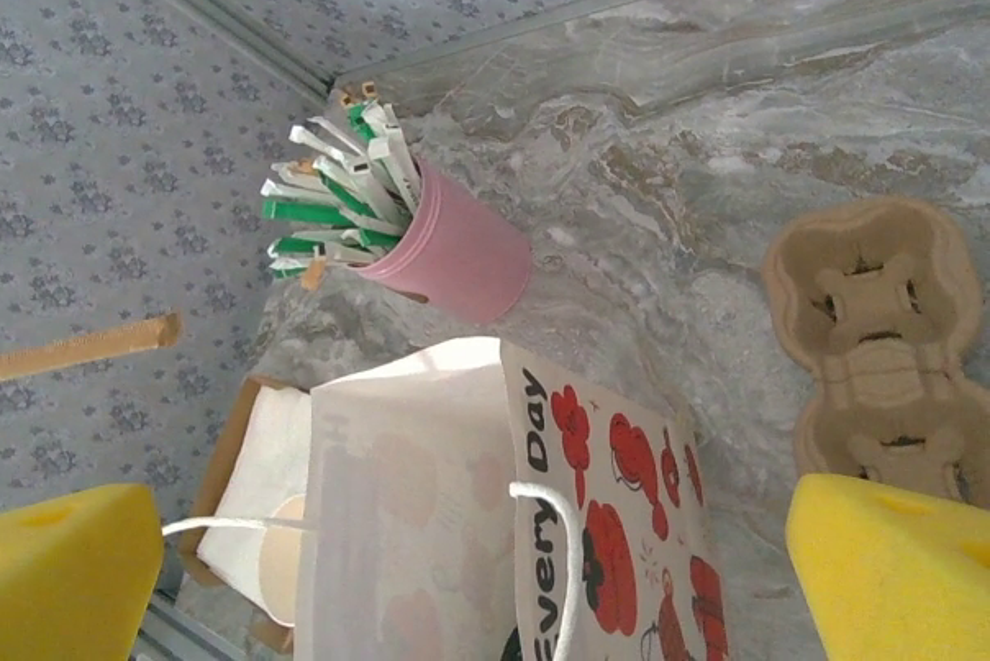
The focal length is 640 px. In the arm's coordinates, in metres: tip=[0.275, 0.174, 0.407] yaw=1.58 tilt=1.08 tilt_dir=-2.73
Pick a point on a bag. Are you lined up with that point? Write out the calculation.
Bag: at (423, 566)
Spot straight below the gripper: (878, 583)
Error right in the picture ≈ -0.193 m
Error up in the picture ≈ 0.012 m
Picture right, in the arm's axes = (cos(yaw), sin(yaw)) = (cos(1.58), sin(1.58)) = (-0.009, 1.000)
Picture up, in the arm's axes = (-sin(yaw), cos(yaw)) = (-1.000, -0.009)
Move = error right · picture right + error up · picture up = -0.193 · (-0.009, 1.000) + 0.012 · (-1.000, -0.009) = (-0.010, -0.193) m
New position = tip + move = (0.275, 0.174) + (-0.010, -0.193) = (0.265, -0.019) m
Distance to move = √((-0.010)² + (-0.193)²) = 0.193 m
Lined up (within 0.02 m)? 0.193 ≥ 0.02, so no
